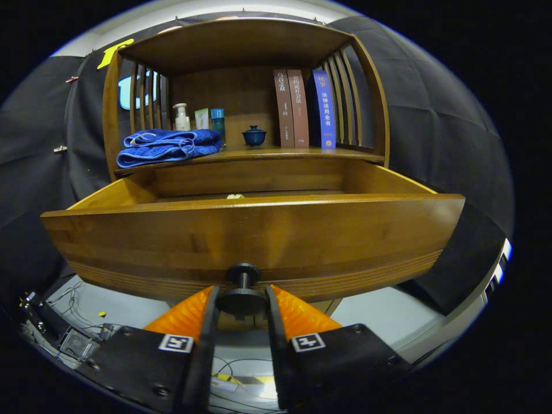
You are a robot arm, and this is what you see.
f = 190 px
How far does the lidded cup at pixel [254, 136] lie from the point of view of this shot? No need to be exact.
about 0.49m
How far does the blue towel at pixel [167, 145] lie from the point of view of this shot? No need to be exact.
about 0.27m
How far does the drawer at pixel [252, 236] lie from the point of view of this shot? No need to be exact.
about 0.13m
